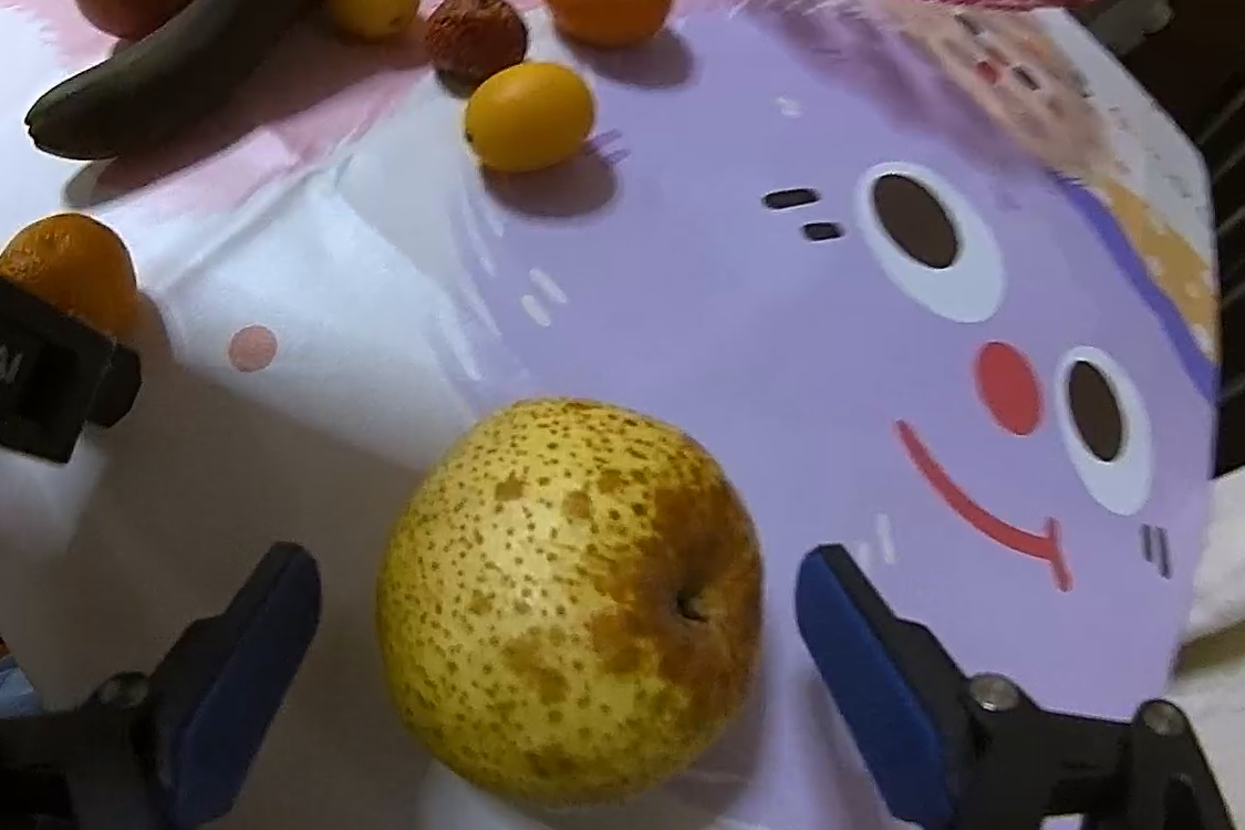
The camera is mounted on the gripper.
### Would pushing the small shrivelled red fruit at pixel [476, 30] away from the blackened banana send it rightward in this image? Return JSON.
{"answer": "yes"}

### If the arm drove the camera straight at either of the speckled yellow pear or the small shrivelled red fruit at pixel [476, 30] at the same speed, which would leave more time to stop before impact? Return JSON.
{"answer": "the small shrivelled red fruit"}

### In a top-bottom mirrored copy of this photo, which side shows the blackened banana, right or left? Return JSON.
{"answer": "left"}

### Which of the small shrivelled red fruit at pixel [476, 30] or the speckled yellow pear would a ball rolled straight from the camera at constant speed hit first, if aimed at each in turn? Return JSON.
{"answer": "the speckled yellow pear"}

